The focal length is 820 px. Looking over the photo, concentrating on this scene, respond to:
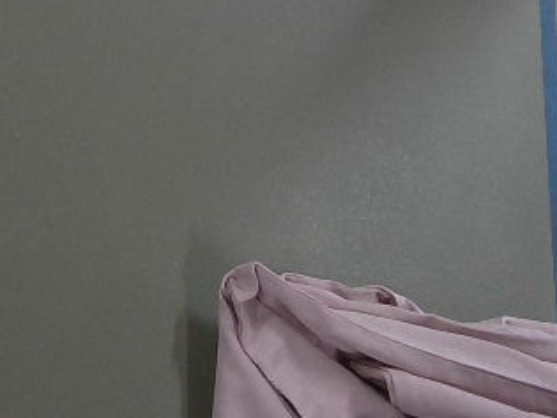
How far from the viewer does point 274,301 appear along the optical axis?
13.26 inches

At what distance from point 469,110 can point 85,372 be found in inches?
9.01

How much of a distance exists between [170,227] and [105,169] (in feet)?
0.119

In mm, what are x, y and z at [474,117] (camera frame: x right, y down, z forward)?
(98, -46, 414)

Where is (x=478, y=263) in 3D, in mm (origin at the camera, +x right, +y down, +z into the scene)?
(92, 25, 384)

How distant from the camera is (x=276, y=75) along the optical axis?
0.384 m

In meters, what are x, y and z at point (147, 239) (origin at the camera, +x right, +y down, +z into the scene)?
(-0.053, 0.013, 0.333)

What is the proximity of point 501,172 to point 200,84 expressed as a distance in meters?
0.154

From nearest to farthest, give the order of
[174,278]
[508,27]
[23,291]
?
[23,291] < [174,278] < [508,27]

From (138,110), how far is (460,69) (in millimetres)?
171

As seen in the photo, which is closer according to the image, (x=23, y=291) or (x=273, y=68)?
(x=23, y=291)

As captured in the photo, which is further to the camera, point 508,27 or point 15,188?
point 508,27

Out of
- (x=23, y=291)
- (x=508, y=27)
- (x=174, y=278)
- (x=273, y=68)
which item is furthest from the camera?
(x=508, y=27)

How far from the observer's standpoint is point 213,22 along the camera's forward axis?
0.383m

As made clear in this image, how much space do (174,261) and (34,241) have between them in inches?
2.18

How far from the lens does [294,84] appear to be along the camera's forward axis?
386 mm

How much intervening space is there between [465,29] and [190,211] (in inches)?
7.45

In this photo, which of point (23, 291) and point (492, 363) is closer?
point (23, 291)

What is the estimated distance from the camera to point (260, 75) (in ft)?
1.250

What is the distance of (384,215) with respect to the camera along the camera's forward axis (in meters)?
0.376

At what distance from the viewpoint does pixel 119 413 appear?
30.4 centimetres

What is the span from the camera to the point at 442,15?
1.422ft

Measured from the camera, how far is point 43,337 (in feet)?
1.000
